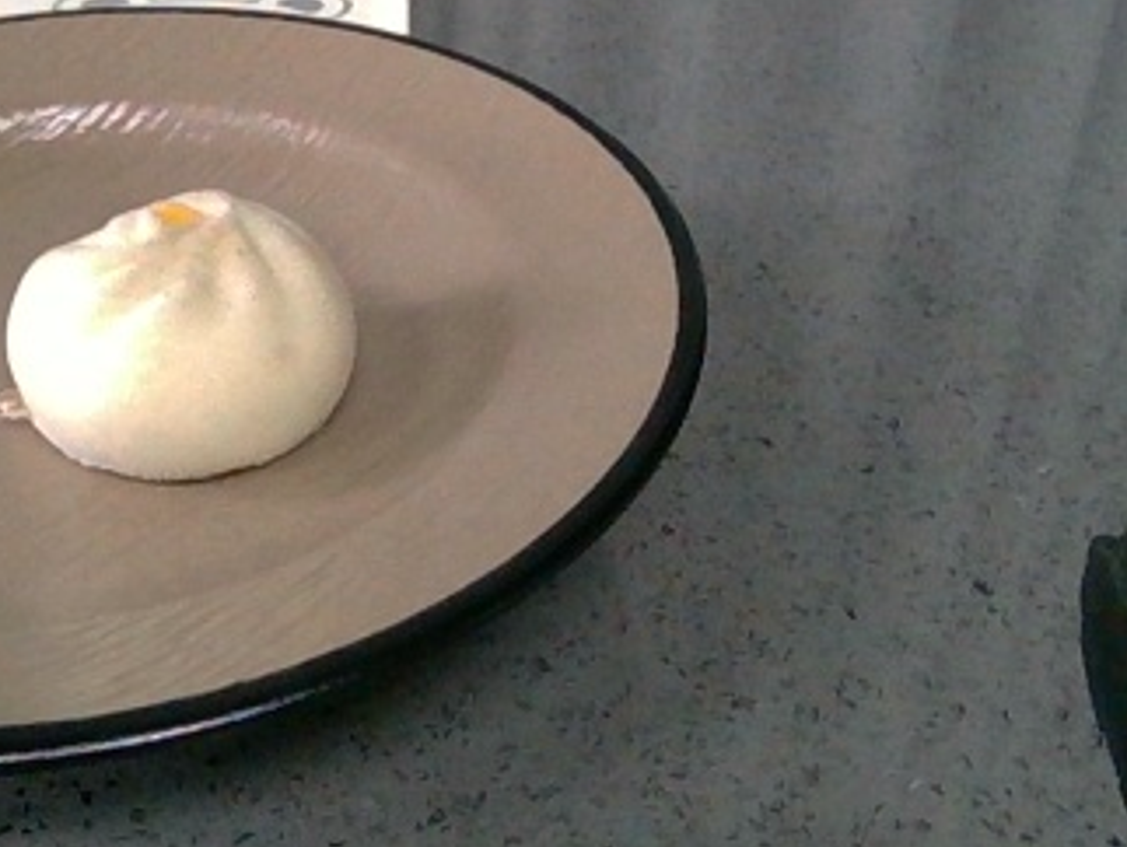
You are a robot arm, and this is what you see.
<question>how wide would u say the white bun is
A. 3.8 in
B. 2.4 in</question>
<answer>B.</answer>
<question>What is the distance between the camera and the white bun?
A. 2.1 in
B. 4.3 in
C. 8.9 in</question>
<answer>C.</answer>
